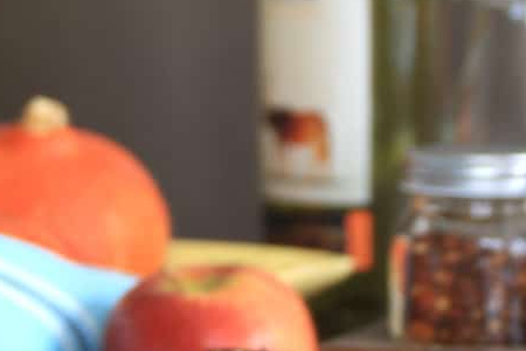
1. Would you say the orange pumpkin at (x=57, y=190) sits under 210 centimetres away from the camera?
yes
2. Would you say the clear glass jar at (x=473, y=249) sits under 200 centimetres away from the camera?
yes
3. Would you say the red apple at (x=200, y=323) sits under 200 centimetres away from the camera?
yes
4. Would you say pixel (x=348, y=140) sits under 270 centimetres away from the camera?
yes
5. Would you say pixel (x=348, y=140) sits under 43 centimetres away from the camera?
no
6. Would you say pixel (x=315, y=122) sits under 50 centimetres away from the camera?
no
